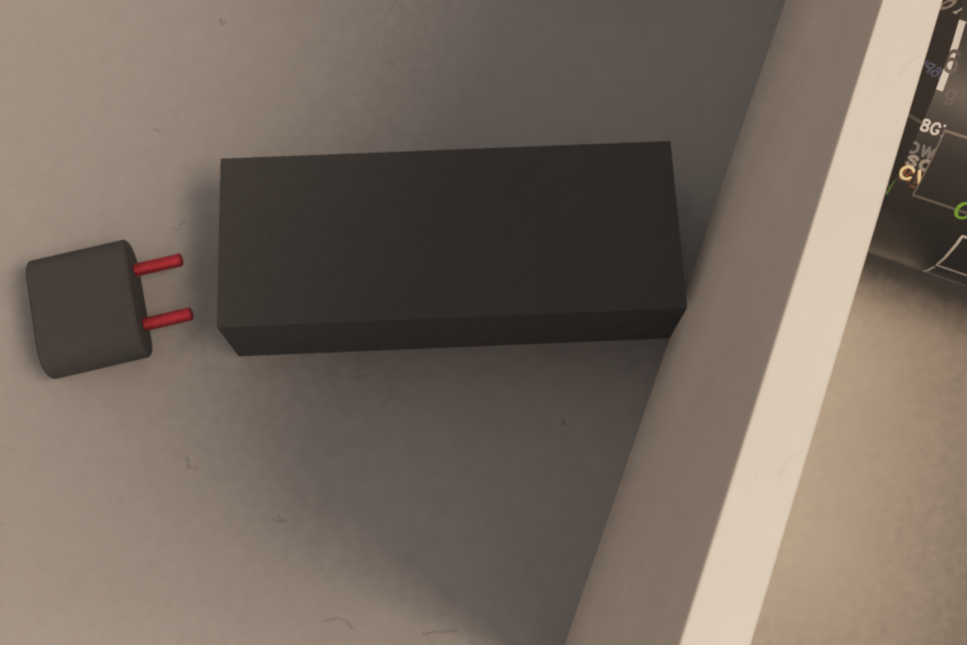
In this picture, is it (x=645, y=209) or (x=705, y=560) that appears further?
(x=645, y=209)

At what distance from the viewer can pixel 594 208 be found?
0.359 meters

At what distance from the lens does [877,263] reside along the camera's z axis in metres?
0.386

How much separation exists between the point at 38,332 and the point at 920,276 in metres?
0.285

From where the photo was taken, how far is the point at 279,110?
0.405 meters

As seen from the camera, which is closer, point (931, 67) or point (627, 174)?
point (931, 67)

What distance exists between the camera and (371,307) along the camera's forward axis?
349mm

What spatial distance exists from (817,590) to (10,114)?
0.312 m

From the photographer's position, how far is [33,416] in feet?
1.224

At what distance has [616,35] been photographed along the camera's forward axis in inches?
16.29

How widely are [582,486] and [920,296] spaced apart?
0.423ft

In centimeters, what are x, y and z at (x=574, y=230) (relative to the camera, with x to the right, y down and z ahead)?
(2.8, -2.8, 35.6)

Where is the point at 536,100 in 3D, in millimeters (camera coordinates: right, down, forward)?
(19, -77, 406)

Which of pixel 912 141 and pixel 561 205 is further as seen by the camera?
pixel 561 205

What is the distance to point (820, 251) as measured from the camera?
0.156 m

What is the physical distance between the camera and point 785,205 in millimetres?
196

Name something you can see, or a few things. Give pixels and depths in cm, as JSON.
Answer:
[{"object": "block", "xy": [449, 248], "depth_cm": 35.5}]

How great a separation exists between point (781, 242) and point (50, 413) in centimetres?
26.9
